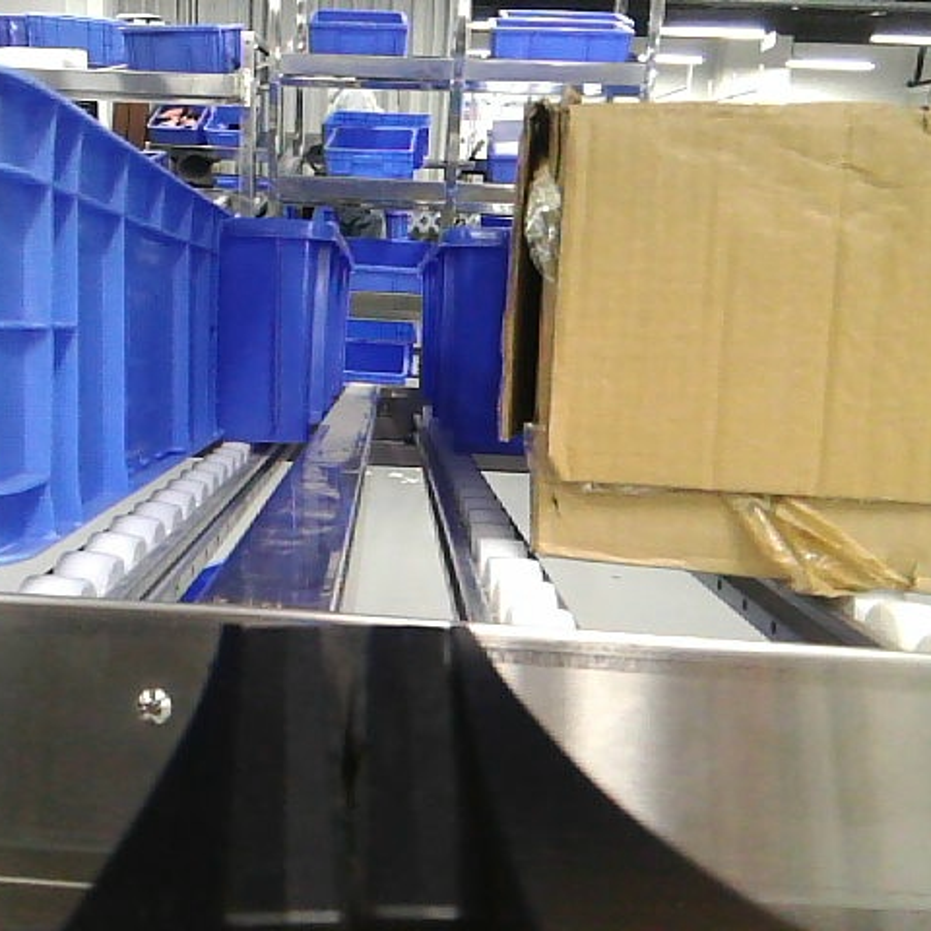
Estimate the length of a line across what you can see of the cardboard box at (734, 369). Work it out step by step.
Physical size: about 19.4 cm
Endpoints: (734, 107), (734, 573)
Size in the image = 573 - 107 = 466 px
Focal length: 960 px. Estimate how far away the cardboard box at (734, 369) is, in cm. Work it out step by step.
Distance from the camera = focal length * physical size / size in the image = 960 * 19.4 / 466 = 40.0 cm
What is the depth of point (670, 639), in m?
0.25
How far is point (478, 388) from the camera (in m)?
0.76
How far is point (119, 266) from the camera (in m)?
0.43
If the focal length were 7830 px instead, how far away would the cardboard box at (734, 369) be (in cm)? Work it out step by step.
Distance from the camera = focal length * physical size / size in the image = 7830 * 19.4 / 466 = 326.0 cm
